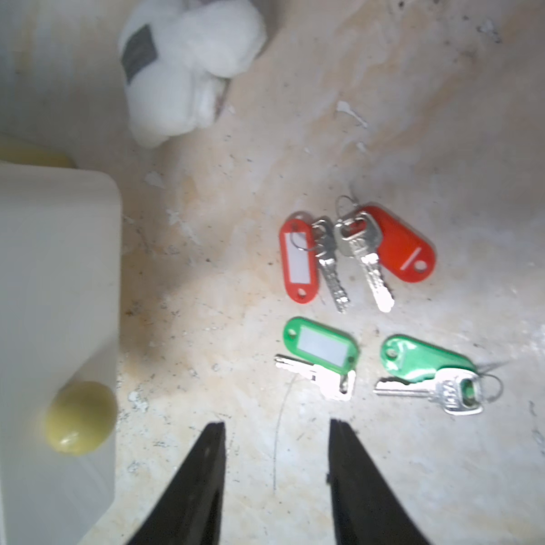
In this photo, the way the yellow knob must go, left or right, to reach the white plush toy is right.
In this shot, the vertical image direction of the yellow knob with respect to the white plush toy is down.
